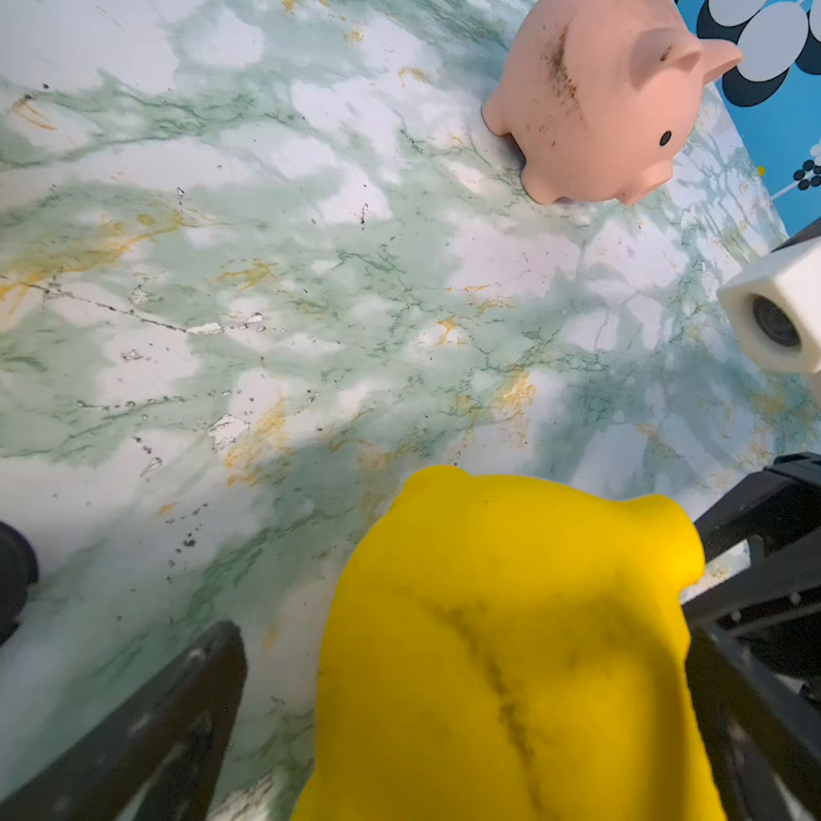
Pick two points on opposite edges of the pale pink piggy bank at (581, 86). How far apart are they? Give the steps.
Physical size: about 10.7 cm
Endpoints: (513, 45), (681, 146)
Apparent size = sqrt((681 - 513)^2 + (146 - 45)^2) = 196 px
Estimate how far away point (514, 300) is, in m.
0.257
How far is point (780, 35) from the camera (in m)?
0.558
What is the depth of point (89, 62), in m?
0.172
